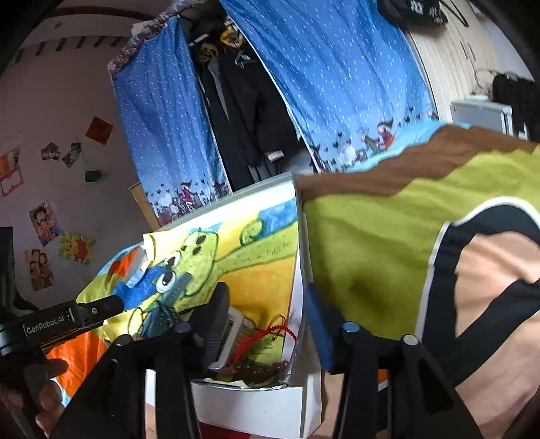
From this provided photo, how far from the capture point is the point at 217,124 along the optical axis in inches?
34.30

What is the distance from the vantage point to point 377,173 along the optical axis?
29.0cm

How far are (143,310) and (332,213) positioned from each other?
0.34m

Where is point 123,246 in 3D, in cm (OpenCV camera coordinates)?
(-157.8, 12.1, 189.4)

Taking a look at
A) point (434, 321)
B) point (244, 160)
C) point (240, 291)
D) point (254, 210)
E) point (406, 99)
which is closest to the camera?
point (434, 321)

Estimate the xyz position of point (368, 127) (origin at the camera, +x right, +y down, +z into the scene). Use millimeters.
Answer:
(426, -450, 709)

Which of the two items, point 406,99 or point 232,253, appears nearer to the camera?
point 232,253

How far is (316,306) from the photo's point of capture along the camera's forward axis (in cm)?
9.9

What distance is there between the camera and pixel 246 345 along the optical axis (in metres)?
0.16

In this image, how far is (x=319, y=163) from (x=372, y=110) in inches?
13.50

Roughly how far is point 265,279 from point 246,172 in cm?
86.9

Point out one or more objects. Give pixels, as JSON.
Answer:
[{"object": "dark red bead string", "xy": [267, 368]}, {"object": "red cord", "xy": [256, 337]}]

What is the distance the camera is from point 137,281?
348 millimetres

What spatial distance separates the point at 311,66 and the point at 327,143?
14.16 inches

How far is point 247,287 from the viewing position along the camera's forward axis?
0.737ft

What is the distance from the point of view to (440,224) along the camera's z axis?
0.529 ft

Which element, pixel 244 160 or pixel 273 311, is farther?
pixel 244 160

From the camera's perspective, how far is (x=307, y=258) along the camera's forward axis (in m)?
0.19
